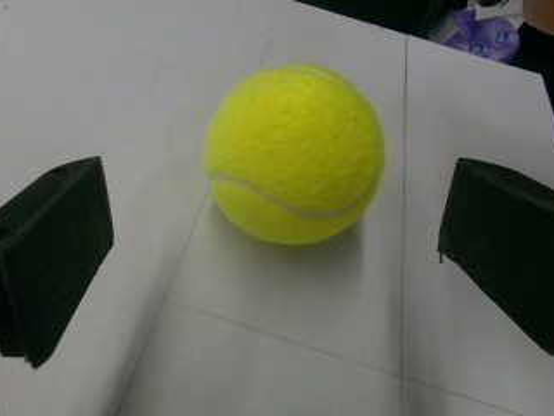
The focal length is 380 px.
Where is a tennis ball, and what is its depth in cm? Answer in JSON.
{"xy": [295, 148], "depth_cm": 11.4}
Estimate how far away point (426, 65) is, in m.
0.265
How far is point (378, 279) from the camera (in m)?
0.162
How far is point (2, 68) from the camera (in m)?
0.189
